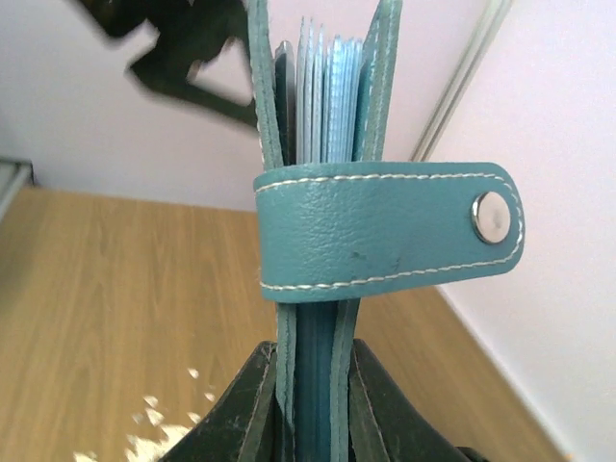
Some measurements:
How much distance separates the camera from the surface at (183, 101), in centimeters? Just the number. -> 17.0
How much distance separates the camera from the surface at (420, 141), in centimeters? Just the number. -> 81.3
How much distance separates the camera from the surface at (11, 189), in centimeters? Just the number. -> 56.5
How much distance separates the camera from the surface at (270, 304), in centimeters? Just the number. -> 54.5
How much distance separates the camera from the surface at (559, 374), in centimeters? Just the number. -> 52.2
How much distance separates the camera from the surface at (576, 49), in centimeters? Just the number. -> 54.2
what is distance between the surface at (11, 189) and the surface at (183, 101)
Answer in centimeters. Just the number. -> 55.9
I'd like the distance from the camera to the surface at (221, 21). Answer in centimeters. Just the number. -> 18.1
